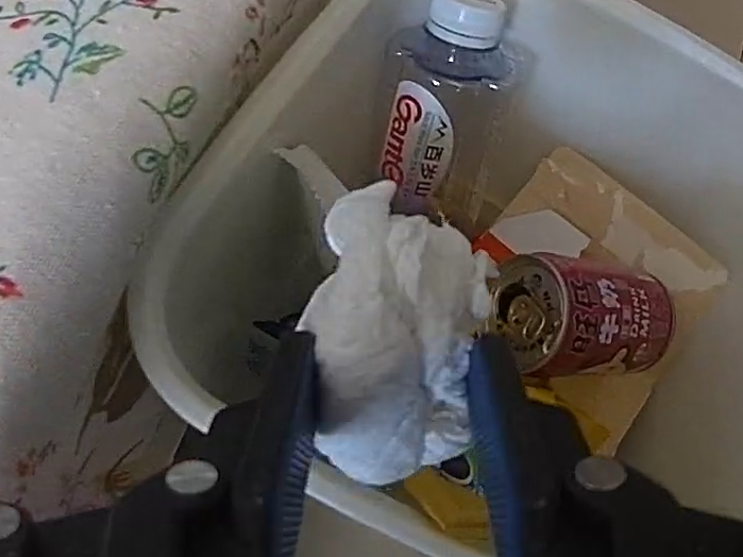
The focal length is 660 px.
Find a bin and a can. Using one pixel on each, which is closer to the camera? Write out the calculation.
Bin: at (660, 107), depth ≈ 27.9 cm
Can: at (566, 315), depth ≈ 23.9 cm
Comparison: 23.9 < 27.9
Closer to the camera: can
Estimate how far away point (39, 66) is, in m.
0.144
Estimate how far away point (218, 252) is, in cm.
19.6
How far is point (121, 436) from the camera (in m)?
0.191
